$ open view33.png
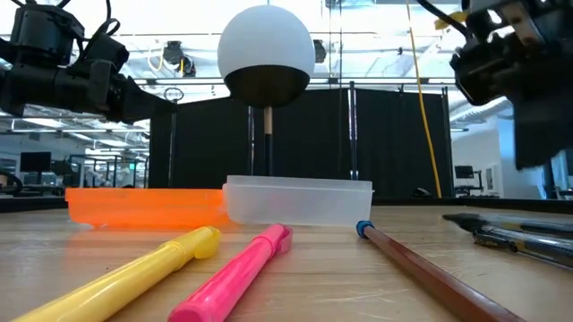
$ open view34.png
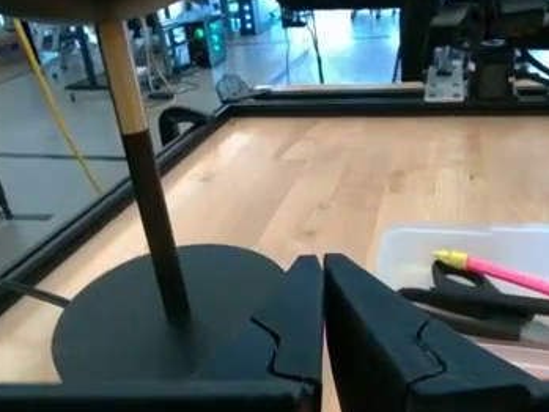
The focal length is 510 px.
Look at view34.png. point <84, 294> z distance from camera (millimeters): 354
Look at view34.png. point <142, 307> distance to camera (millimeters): 333
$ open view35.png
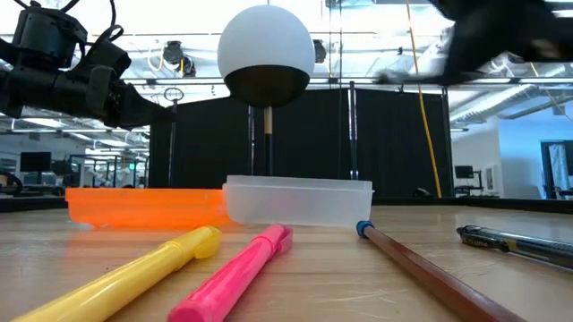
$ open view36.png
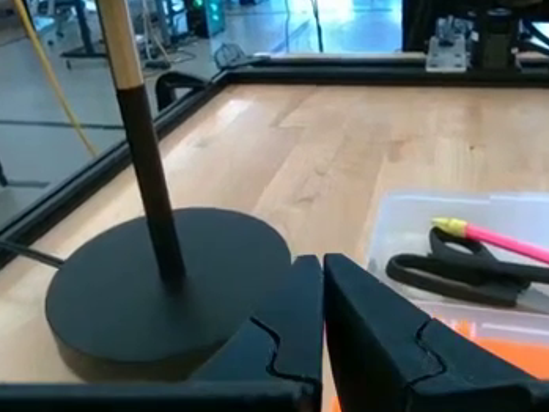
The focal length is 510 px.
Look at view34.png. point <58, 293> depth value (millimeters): 406
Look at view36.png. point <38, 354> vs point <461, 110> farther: point <461, 110>
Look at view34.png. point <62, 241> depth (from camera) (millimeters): 456
